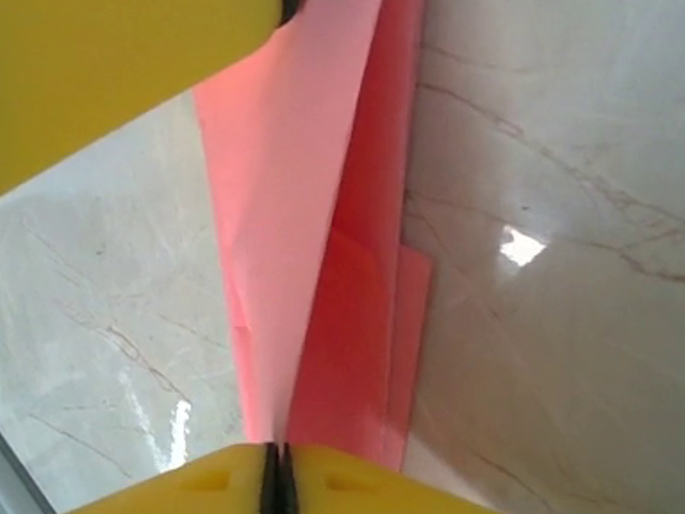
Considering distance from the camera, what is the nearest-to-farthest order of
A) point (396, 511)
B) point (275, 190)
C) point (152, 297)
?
point (396, 511) < point (275, 190) < point (152, 297)

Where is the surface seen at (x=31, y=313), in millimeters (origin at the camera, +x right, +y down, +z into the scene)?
(-89, 16, 193)

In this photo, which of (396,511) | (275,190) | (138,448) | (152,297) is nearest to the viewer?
(396,511)

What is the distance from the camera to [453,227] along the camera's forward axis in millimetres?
90

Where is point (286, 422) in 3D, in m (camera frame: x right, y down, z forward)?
(-0.010, 0.027, 0.119)

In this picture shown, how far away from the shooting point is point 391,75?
0.087 m

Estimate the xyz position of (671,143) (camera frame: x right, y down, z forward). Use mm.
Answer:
(31, -11, 70)

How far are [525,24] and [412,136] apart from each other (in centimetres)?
2.0

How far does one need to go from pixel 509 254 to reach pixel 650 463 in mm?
27

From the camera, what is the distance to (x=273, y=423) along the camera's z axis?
122 mm

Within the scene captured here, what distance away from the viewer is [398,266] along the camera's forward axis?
0.097m

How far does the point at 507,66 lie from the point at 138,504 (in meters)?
0.061

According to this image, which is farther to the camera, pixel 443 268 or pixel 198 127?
pixel 198 127

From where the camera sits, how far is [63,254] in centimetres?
16.9

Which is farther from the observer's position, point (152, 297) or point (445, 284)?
point (152, 297)

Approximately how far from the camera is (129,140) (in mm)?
134

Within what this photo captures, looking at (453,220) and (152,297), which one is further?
(152,297)

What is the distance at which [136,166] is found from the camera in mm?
135

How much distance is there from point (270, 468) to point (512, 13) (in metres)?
0.059

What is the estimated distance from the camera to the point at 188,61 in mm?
62

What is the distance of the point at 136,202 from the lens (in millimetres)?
139

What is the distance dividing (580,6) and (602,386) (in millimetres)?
41
